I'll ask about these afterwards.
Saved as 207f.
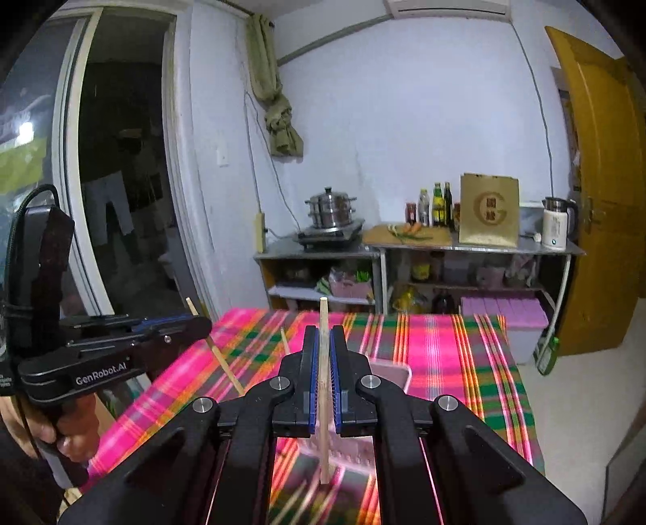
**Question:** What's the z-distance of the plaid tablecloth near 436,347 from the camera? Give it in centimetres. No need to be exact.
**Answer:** 47 cm

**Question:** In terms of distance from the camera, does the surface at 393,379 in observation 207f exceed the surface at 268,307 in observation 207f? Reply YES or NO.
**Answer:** NO

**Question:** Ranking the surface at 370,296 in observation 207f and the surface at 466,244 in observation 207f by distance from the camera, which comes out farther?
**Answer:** The surface at 370,296 in observation 207f

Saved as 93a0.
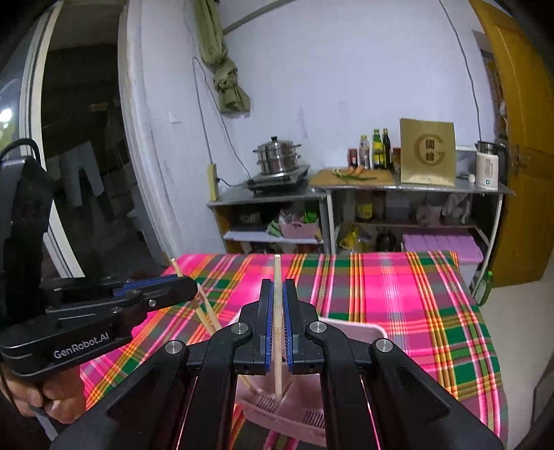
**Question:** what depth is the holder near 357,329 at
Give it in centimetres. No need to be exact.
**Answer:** 17 cm

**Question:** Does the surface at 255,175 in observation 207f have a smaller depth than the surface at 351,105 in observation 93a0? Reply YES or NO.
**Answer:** NO

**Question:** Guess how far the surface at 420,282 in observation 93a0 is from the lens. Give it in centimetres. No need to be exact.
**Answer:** 35 cm

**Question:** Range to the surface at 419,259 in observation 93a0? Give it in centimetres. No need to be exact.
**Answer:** 41 cm

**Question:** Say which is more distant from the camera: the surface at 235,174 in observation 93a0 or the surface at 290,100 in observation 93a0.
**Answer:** The surface at 235,174 in observation 93a0

